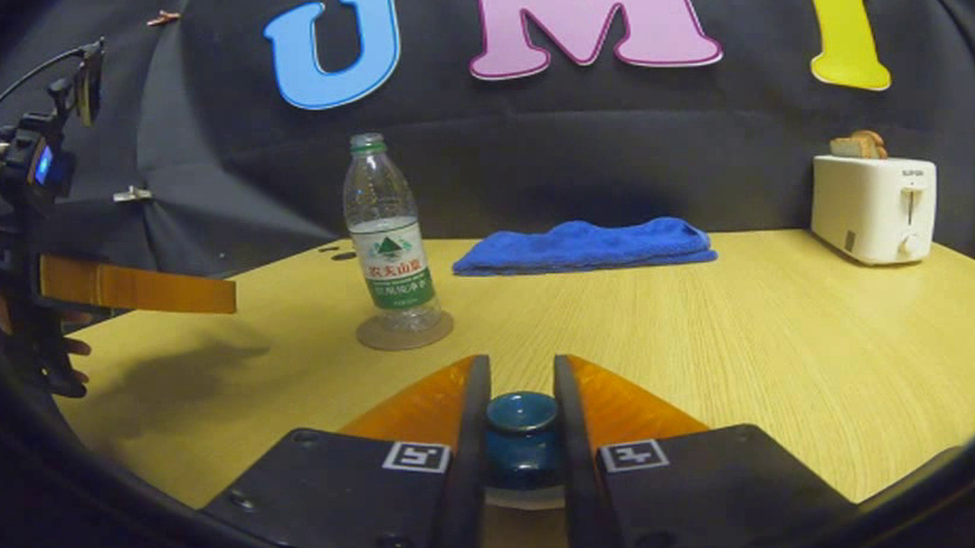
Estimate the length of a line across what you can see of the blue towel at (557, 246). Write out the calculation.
Actual size ~ 34.2 cm
Edge pixels: (469, 252), (708, 238)
Size in the image = sqrt((708 - 469)**2 + (252 - 238)**2) = 239 px
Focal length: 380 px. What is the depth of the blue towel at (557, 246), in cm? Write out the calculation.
Depth = focal length * actual size / size in the image = 380 * 34.2 / 239 = 54.4 cm
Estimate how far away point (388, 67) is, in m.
0.554
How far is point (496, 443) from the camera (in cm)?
9.3
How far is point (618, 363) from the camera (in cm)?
27.1
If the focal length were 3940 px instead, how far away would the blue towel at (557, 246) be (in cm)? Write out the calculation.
Depth = focal length * actual size / size in the image = 3940 * 34.2 / 239 = 563.8 cm
